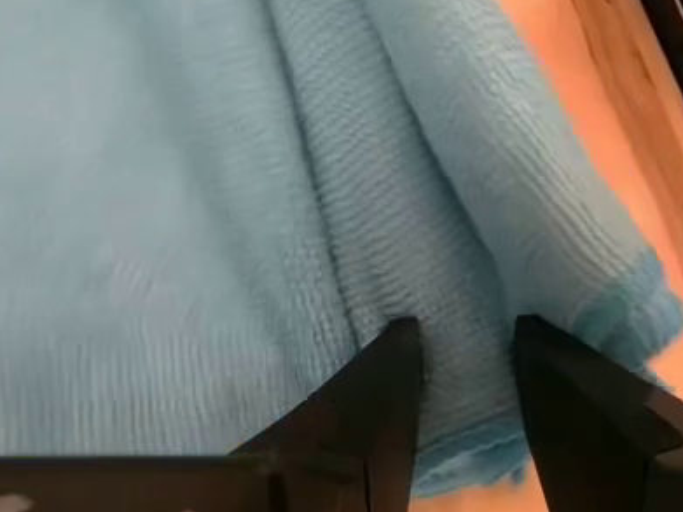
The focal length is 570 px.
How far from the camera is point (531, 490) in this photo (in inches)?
4.28

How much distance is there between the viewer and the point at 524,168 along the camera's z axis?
0.304ft

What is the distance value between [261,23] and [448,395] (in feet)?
0.26

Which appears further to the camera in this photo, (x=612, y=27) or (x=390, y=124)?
(x=612, y=27)

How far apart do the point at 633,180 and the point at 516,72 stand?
1.94 inches

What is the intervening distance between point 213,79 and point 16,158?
36mm

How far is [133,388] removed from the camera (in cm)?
9.9

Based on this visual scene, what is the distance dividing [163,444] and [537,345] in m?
0.06

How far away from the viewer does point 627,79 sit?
0.13 m

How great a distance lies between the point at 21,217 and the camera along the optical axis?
103 millimetres

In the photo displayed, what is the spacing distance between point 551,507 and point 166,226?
8.0 centimetres

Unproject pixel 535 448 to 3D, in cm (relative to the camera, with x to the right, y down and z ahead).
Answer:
(3.2, 3.2, 9.0)

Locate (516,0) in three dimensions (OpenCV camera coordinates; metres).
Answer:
(0.042, -0.061, 0.129)

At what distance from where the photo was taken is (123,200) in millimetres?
106

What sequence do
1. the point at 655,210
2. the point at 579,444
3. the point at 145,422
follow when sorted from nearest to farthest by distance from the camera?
the point at 579,444
the point at 145,422
the point at 655,210

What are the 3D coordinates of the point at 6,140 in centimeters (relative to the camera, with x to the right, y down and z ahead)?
(-5.8, -2.0, 10.5)

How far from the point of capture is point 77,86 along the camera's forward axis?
109mm

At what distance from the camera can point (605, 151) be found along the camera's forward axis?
126 millimetres

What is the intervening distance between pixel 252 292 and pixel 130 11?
0.197 ft

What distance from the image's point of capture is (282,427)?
0.07 metres

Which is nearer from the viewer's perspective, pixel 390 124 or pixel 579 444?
pixel 579 444

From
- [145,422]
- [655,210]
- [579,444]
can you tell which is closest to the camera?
[579,444]

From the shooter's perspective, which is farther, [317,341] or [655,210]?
[655,210]
